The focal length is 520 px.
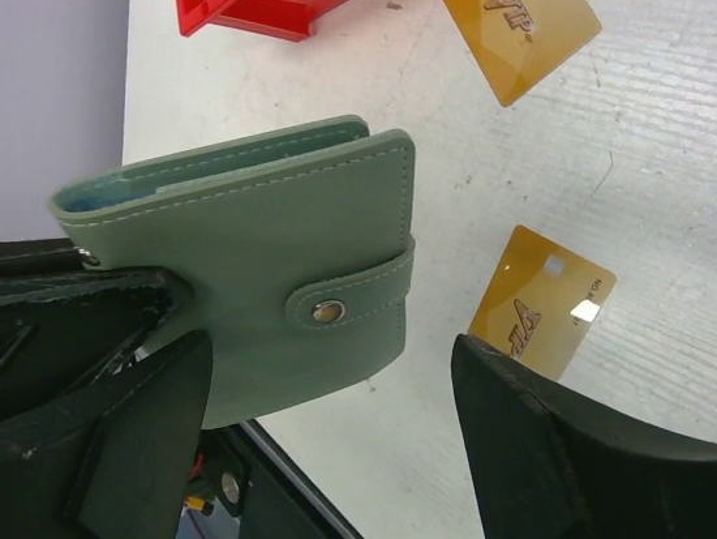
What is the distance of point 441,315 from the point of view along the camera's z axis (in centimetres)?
29.8

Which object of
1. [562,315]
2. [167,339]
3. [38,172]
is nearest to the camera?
[167,339]

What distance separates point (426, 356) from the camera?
0.309 metres

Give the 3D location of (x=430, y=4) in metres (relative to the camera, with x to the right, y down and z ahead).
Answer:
(0.039, -0.143, 0.279)

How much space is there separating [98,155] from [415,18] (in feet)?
1.679

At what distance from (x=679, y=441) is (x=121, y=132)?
711mm

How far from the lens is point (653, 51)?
20.8 cm

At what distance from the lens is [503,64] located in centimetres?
25.4

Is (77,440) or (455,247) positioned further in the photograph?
(455,247)

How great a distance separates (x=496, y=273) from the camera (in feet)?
0.884

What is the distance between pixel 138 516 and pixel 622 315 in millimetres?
209

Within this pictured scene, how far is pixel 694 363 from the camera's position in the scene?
0.210m

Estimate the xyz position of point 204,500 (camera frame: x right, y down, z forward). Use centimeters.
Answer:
(-16.4, 24.5, 53.4)

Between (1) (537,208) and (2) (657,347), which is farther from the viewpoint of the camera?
(1) (537,208)

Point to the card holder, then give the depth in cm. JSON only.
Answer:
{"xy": [280, 265], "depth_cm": 13.4}

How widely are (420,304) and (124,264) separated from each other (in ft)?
0.694

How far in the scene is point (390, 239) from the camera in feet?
0.458

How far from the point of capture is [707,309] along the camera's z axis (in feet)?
0.672
